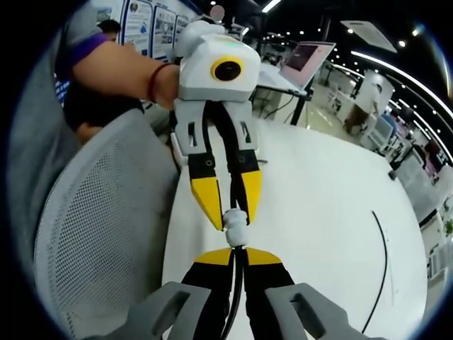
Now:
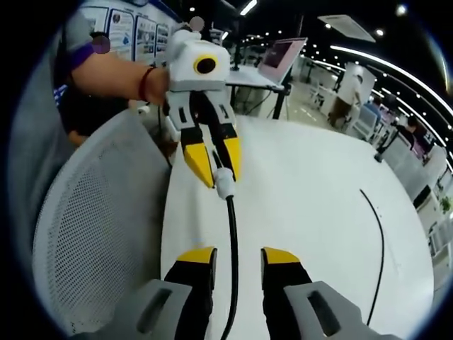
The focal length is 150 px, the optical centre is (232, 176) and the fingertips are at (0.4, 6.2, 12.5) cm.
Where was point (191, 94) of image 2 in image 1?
[206, 105]
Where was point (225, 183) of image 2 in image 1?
[236, 232]
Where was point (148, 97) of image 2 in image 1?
[157, 99]
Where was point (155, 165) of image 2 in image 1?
[162, 165]
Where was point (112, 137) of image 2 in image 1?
[116, 139]
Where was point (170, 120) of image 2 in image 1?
[176, 139]
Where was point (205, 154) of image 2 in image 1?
[216, 190]
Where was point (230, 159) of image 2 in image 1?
[246, 198]
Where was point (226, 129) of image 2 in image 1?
[245, 159]
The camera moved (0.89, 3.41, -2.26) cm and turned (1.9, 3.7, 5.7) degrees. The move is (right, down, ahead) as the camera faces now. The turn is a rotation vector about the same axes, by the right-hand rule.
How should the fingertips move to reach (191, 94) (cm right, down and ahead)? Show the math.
Same point in image 1: (206, 105)
Lens distortion: too large to triangulate
Estimated depth: about 16.5 cm
Right of the camera: about -5.3 cm
Down from the camera: about -10.4 cm
Offset = (right, down, depth) - fingertips = (-5.3, -10.4, 16.5) - (0.4, 6.2, 12.5) = (-5.7, -16.6, 4.0) cm
Is that point where the fingertips would close? no
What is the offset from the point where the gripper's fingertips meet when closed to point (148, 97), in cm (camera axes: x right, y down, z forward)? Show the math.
Same point in image 1: (157, 99)
Lens distortion: too large to triangulate
Estimated depth: about 20.1 cm
Right of the camera: about -14.3 cm
Down from the camera: about -13.5 cm
Offset = (right, down, depth) - fingertips = (-14.3, -13.5, 20.1) - (0.4, 6.2, 12.5) = (-14.7, -19.7, 7.6) cm
Is that point where the fingertips would close? no
